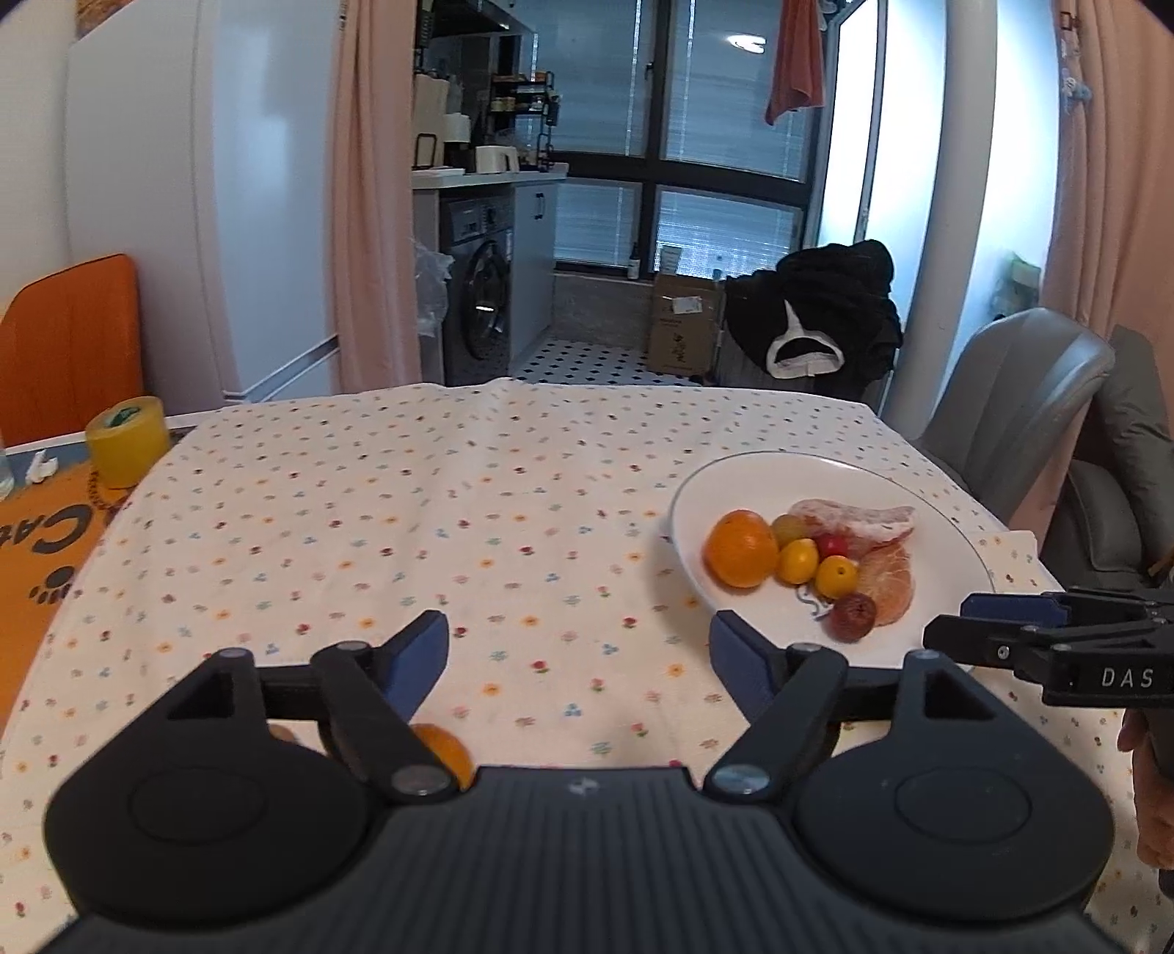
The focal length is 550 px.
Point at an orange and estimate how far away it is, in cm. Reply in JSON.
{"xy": [739, 551], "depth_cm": 27.9}
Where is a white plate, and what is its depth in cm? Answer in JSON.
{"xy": [764, 481], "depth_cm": 35.4}
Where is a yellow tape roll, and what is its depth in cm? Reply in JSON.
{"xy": [128, 439], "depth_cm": 33.0}
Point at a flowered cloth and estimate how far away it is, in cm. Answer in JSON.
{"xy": [295, 528], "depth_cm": 31.9}
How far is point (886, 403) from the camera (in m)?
1.25
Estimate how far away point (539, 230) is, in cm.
230.3
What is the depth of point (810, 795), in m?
0.05
